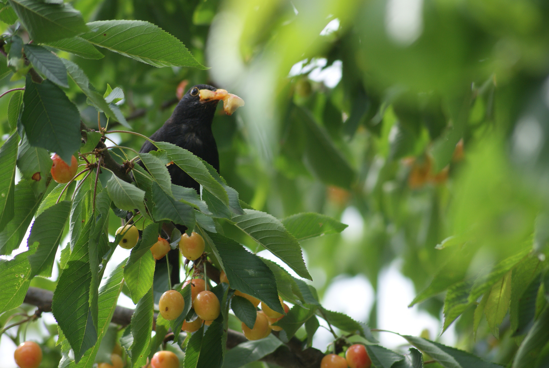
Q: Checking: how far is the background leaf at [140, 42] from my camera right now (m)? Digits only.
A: 0.588
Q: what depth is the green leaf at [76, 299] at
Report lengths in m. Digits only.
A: 0.574
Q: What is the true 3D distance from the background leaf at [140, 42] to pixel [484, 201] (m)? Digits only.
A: 0.338
